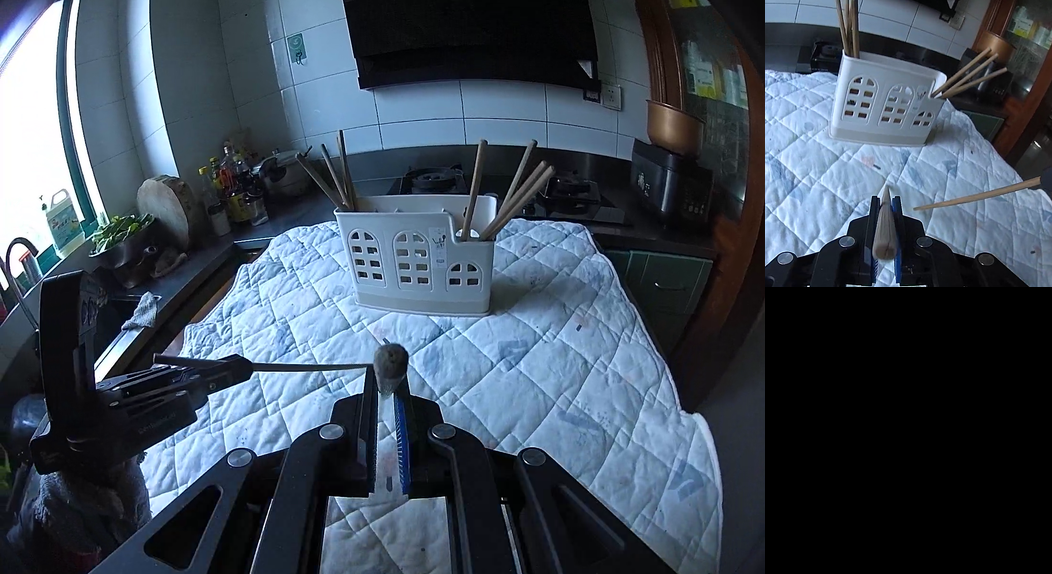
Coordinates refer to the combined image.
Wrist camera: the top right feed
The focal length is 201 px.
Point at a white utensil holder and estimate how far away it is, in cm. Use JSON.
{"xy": [888, 105], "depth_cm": 31.6}
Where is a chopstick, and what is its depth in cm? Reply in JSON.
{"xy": [885, 227], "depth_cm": 8.5}
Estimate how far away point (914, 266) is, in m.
0.069
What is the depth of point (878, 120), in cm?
33.1
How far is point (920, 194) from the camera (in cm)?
29.6
